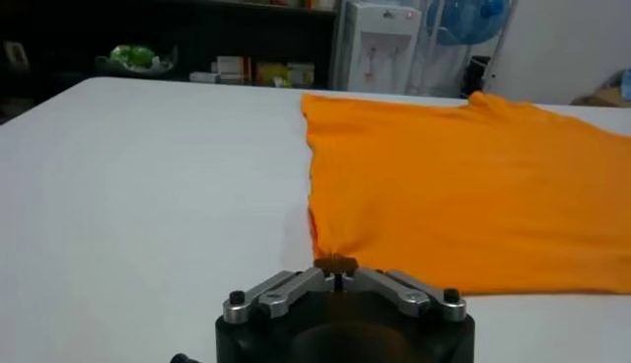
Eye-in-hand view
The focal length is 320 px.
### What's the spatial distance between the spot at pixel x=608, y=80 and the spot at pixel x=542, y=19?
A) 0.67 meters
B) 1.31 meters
A

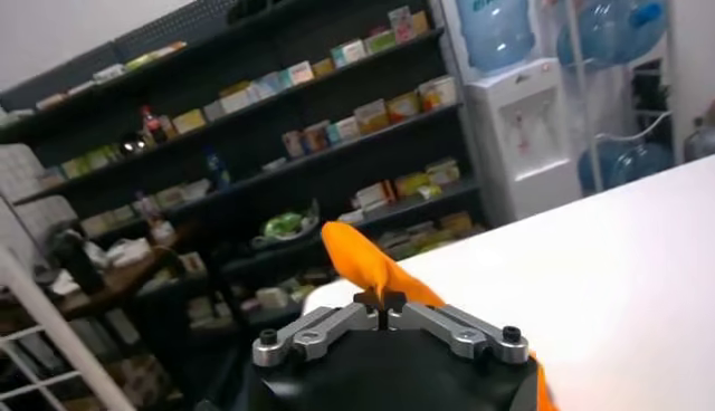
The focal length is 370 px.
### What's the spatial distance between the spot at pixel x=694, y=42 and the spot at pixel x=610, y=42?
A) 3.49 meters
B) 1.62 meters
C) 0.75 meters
C

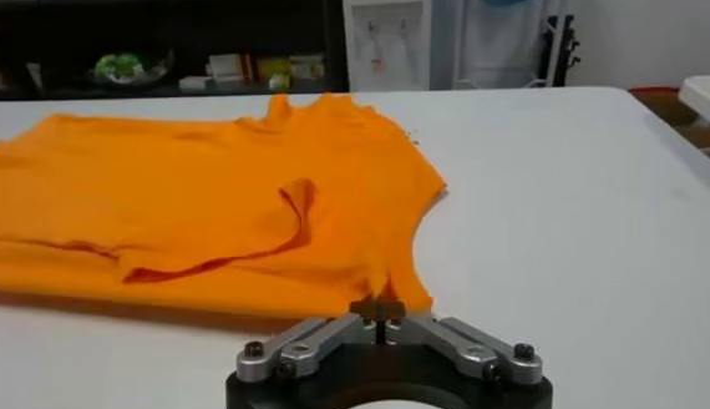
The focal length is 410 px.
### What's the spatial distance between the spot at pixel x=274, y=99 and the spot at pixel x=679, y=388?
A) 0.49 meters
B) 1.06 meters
A

